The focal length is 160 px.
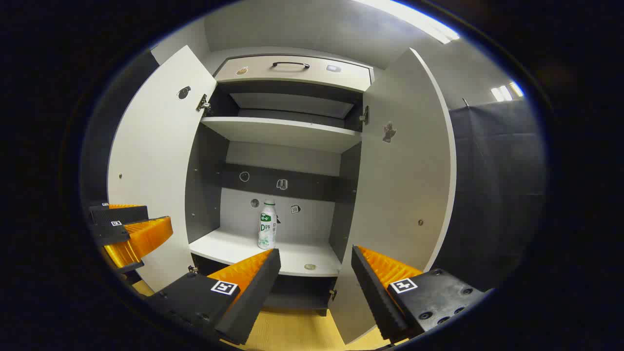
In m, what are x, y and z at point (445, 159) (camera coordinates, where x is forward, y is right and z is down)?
(0.128, 0.150, -0.026)

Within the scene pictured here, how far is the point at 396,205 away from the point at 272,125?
0.363 meters

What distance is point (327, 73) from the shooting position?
0.368 m

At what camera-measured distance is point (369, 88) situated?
13.39 inches

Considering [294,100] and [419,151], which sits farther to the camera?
[294,100]

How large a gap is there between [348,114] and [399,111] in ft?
1.229

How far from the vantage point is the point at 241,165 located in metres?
0.586

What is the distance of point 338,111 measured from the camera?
1.865ft

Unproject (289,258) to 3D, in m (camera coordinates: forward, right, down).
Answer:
(0.442, -0.077, 0.291)

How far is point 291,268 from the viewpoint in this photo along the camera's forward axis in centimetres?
38.3

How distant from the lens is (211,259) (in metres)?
0.324

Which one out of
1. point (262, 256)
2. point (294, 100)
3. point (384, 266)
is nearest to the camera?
point (384, 266)

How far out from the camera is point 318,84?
37.6 centimetres

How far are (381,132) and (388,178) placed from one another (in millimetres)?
112

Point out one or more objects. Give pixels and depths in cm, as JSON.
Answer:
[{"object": "bottle", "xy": [266, 224], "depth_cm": 46.5}]

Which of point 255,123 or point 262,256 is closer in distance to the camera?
point 262,256

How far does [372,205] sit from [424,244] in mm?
155

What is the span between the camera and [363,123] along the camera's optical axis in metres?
0.376
